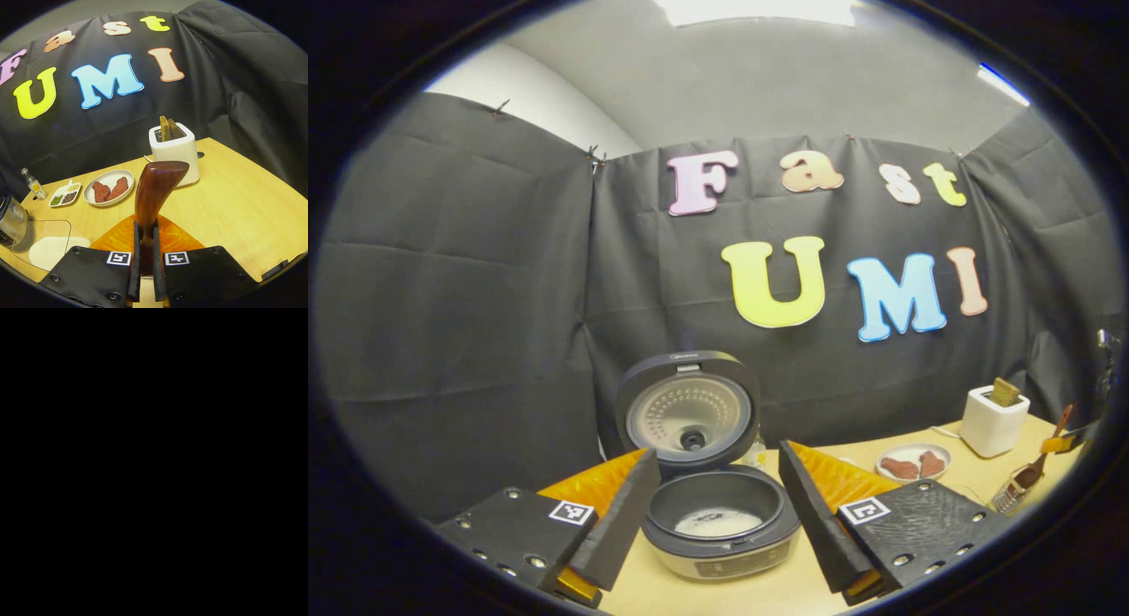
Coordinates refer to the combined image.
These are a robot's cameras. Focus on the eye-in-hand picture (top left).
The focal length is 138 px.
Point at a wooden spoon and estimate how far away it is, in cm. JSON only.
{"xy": [155, 188], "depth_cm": 8.8}
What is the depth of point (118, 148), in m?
0.806
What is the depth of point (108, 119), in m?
0.734
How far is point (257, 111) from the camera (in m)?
0.547
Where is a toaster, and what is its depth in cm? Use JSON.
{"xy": [175, 150], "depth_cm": 32.5}
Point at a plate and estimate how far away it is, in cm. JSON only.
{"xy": [107, 178], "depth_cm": 55.9}
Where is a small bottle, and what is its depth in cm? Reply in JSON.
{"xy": [33, 184], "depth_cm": 49.1}
